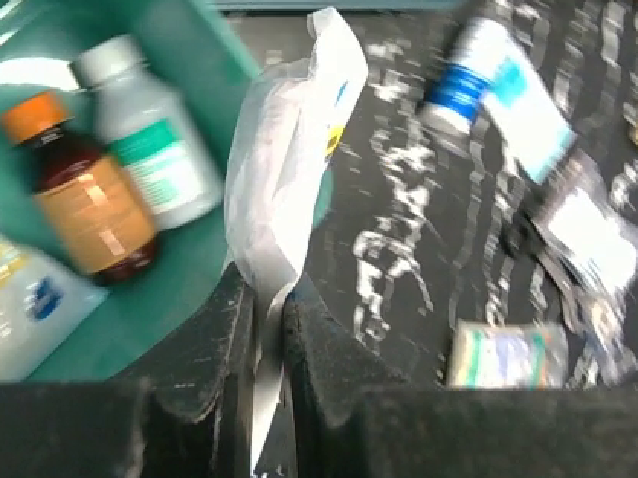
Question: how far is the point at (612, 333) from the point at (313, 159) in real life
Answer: 55.6 centimeters

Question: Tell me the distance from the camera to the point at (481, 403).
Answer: 3.5 centimeters

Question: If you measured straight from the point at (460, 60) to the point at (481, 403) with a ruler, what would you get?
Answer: 42.0 centimeters

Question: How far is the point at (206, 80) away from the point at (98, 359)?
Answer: 13.9 centimeters

